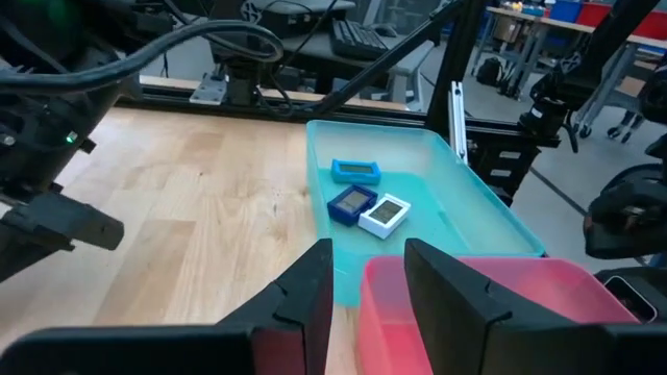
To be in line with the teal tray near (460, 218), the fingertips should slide 0.13 m to the right.
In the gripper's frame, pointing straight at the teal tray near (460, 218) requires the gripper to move down.
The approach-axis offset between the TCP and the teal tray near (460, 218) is 0.27 m.
